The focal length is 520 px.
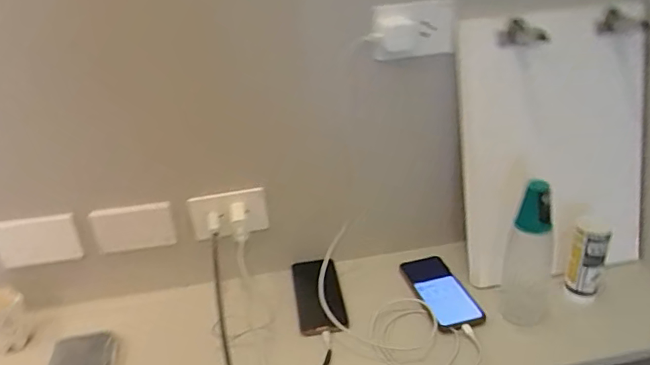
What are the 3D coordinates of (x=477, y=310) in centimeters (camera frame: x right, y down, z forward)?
(22.9, 19.2, 78.9)

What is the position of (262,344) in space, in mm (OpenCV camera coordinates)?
(-93, 243, 786)

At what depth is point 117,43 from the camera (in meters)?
0.84

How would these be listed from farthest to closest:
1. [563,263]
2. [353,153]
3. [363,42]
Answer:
[353,153] > [563,263] > [363,42]

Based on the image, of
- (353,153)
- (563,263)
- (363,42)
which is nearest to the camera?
(363,42)

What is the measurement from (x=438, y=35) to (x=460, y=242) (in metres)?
0.42

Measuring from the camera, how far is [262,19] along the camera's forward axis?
2.254 feet

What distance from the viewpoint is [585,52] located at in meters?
0.72

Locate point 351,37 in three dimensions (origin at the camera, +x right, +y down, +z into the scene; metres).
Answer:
(0.038, -0.206, 0.749)

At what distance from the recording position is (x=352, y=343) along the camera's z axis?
77.6 cm

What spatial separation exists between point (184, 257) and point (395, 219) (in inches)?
17.20

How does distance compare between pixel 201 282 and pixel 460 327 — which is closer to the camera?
pixel 460 327

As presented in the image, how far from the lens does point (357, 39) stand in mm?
751

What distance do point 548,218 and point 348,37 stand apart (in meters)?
0.37

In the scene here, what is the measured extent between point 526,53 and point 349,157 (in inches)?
14.51

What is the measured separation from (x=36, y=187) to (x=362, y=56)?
0.54 meters

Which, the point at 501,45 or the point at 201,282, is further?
the point at 201,282

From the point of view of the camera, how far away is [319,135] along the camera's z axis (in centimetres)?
95.4

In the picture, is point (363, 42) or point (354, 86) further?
point (354, 86)

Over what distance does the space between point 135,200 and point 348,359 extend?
41.1 centimetres

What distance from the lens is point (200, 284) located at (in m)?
0.91

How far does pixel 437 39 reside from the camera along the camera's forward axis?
0.77m

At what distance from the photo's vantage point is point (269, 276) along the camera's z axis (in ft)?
3.01
